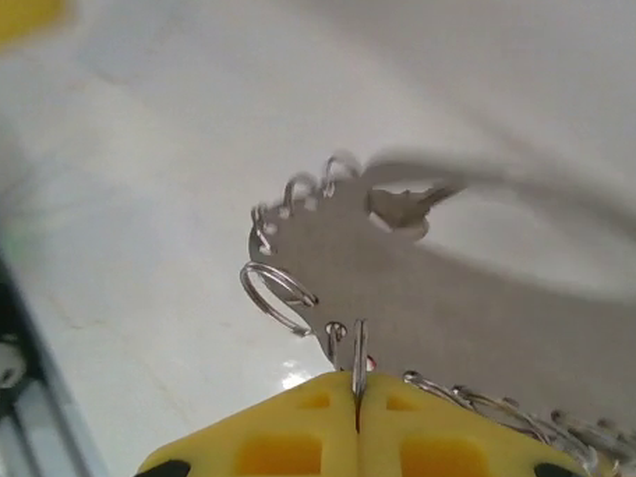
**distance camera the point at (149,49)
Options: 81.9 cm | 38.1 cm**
38.1 cm

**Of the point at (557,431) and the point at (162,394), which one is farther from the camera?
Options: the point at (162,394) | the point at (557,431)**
the point at (162,394)

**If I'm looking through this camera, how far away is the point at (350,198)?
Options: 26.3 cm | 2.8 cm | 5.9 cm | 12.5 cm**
26.3 cm

